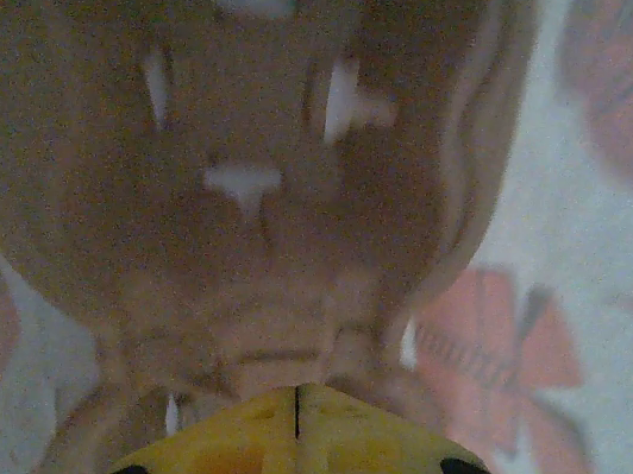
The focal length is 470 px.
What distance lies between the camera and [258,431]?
7.2 centimetres

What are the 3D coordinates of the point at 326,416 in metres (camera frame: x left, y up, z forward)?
(-0.002, -0.029, 0.077)

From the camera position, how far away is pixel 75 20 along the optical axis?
0.101 m

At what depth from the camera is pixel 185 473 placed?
0.061m

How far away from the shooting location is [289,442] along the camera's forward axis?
0.225 ft

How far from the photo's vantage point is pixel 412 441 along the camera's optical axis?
0.070 m

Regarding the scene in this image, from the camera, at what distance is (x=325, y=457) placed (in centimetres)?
6.6

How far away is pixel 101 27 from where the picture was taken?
0.103 m

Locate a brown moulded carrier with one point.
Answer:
(248, 187)

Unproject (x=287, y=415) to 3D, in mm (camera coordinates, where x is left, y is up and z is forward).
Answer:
(5, -30, 77)

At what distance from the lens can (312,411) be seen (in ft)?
0.254
